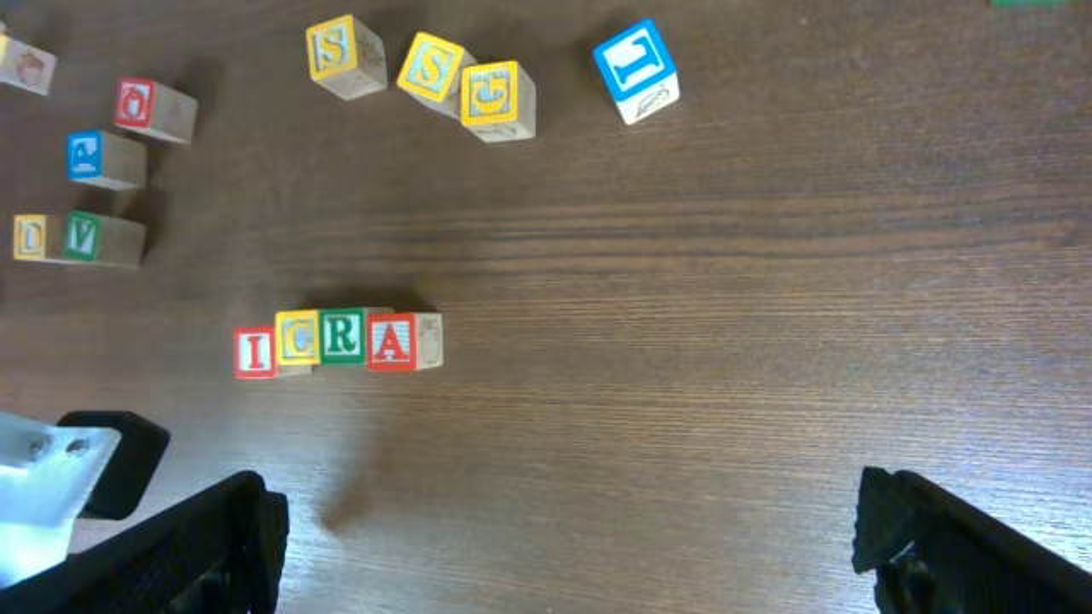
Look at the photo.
(1) Judging by the image, how wide do you think the block at pixel column 635, row 60 is? Use a full sentence.
Solution: The real-world width of the block at pixel column 635, row 60 is close to 3.0 cm.
(2) Compute the depth of the cube at pixel column 347, row 57 in camera coordinates. Use a full sentence.
Solution: From where the picture was taken, the cube at pixel column 347, row 57 is about 30.5 cm away.
(3) how far the cube at pixel column 347, row 57 from the block at pixel column 635, row 60
Use a full sentence.
Solution: The vector from the cube at pixel column 347, row 57 to the block at pixel column 635, row 60 has a length of 16.0 cm.
(4) What's the distance to the block at pixel column 635, row 60 from the camera position? Use a full sentence.
Solution: The depth of the block at pixel column 635, row 60 is 25.7 cm.
